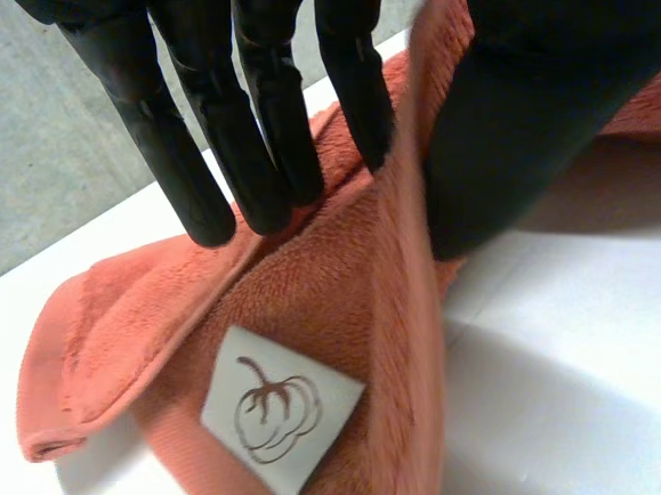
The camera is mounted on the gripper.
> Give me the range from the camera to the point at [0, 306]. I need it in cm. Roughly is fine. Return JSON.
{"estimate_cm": 44}
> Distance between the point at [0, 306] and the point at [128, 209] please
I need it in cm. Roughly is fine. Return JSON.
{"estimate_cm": 17}
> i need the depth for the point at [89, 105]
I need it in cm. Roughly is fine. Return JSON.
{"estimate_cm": 54}
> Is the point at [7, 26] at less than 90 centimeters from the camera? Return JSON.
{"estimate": true}
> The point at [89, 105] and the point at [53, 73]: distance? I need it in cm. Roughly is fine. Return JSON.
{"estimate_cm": 5}
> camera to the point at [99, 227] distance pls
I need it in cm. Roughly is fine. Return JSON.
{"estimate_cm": 53}
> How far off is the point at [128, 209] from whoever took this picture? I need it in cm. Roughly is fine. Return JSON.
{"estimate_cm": 54}
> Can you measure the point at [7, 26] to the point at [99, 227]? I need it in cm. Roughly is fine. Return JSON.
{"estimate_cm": 23}
